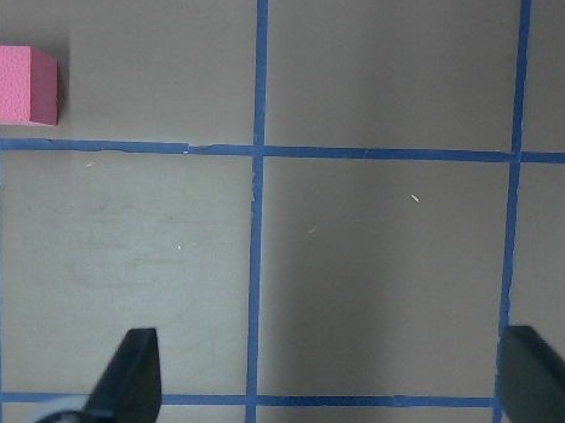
To face the pink block at (4,84) head-on, the hand should translate 9.6 inches to the left and 2.7 inches up.
The axial distance from the jaws to the pink block at (4,84) is 12.0 inches.
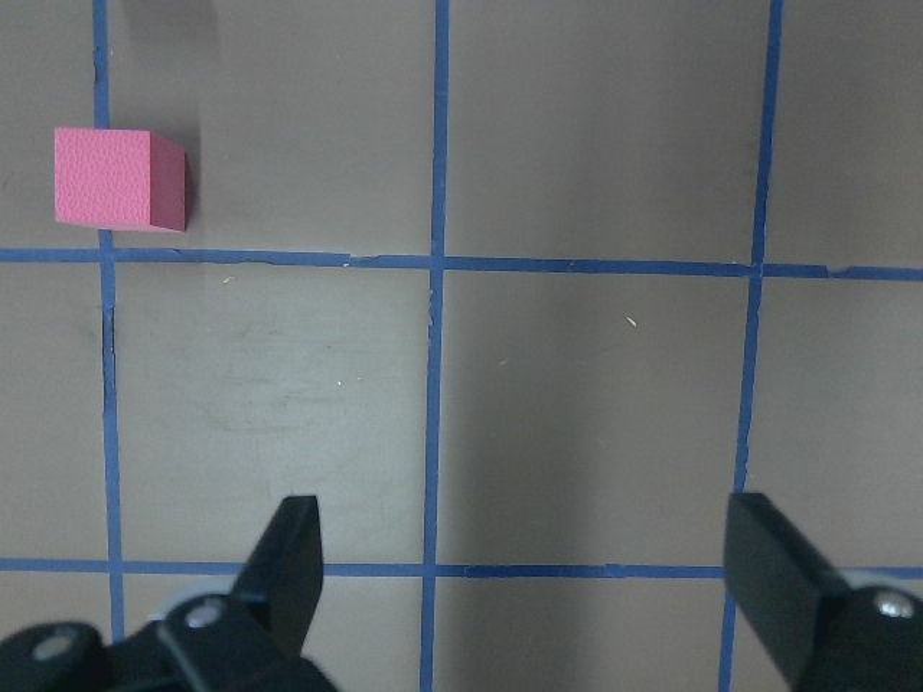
To face the pink block at (120,179) head-on, the hand should translate 9.5 inches to the left and 3.3 inches up.
The axial distance from the jaws to the pink block at (120,179) is 11.2 inches.
